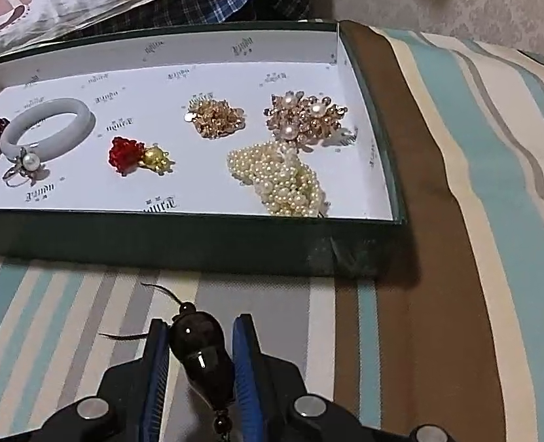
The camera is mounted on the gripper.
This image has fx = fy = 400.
Could you work out the distance between pixel (527, 158) and pixel (95, 101)?
a: 15.9 centimetres
b: 60.1 centimetres
c: 30.9 centimetres
c
distance from camera to pixel (527, 158)?
a: 22.4 centimetres
b: 68.8 centimetres
c: 39.3 centimetres
d: 120.5 centimetres
a
What is the direct line distance between pixel (119, 293) and pixel (141, 85)?
a: 9.7 centimetres
b: 19.0 centimetres
b
From where this photo was taken, how far away is pixel (141, 85)?
a: 28.7 centimetres
b: 62.6 centimetres
a
Tell me the distance from the camera to pixel (543, 257).
a: 34.9 centimetres
b: 17.0 centimetres
c: 24.4 centimetres
b
